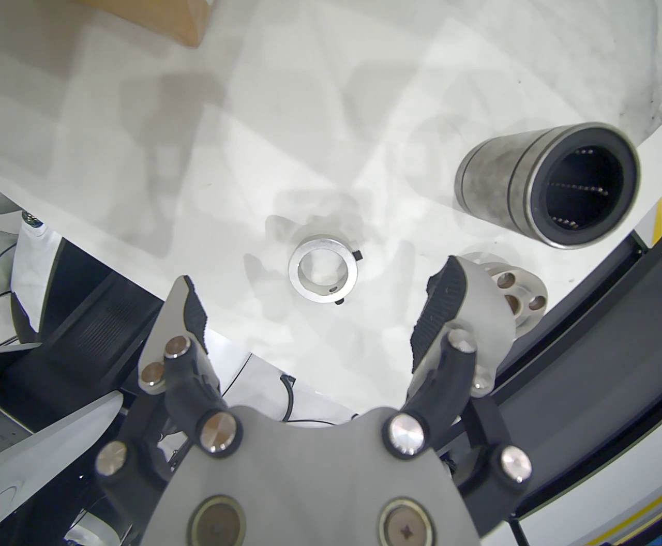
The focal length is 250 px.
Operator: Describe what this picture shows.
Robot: A robot gripper is reaching over a pale table that holds a small metal ring, a metal cylinder with a dark opening, and a metal part with round holes.
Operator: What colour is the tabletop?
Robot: White
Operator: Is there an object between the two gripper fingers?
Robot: Yes, there is an object on the table between the gripper fingers.
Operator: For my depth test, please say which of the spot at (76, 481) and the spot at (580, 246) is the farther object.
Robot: spot at (76, 481)
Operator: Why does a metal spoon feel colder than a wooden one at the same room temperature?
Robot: Metal conducts heat away from your hand faster than wood does.
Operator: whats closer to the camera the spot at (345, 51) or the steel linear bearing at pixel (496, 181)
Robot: steel linear bearing at pixel (496, 181)
